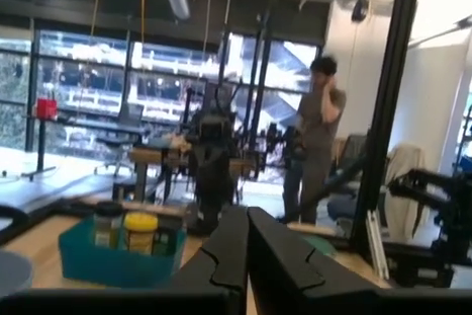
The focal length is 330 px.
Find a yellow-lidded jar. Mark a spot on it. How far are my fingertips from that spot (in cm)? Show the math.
Where the fingertips would meet: pixel (250, 222), depth ≈ 11.0 cm
Yellow-lidded jar: pixel (140, 222), depth ≈ 48.3 cm
Forward = object depth - fingertip depth = 48.3 - 11.0 = 37.3 cm
Right of the fingertips ≈ -12.7 cm
Down from the fingertips ≈ 6.5 cm
Distance = √(forward² + right² + down²) = √(37.3² + (-12.7)² + 6.5²) = 39.9 cm
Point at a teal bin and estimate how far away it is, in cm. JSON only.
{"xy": [93, 263], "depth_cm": 48.7}
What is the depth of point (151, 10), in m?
4.30
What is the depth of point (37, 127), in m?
4.38
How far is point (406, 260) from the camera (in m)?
0.77
